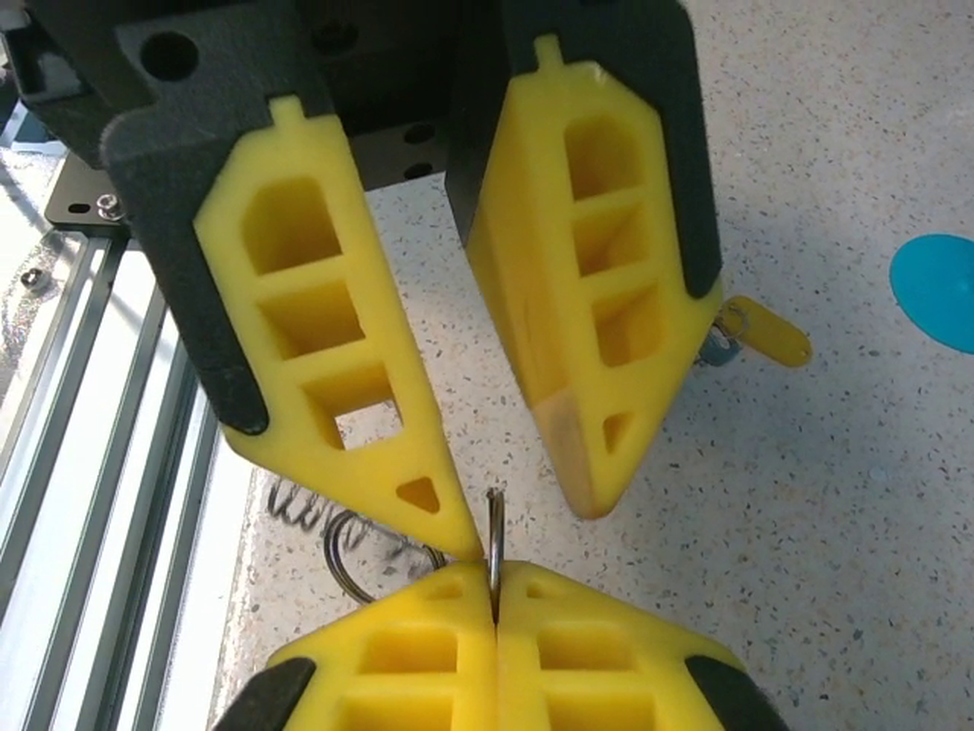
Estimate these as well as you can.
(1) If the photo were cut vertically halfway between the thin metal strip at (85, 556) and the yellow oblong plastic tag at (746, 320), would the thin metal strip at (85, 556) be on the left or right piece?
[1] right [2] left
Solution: 2
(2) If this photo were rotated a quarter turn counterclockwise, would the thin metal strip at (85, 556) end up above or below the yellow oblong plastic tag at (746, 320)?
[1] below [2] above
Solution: 1
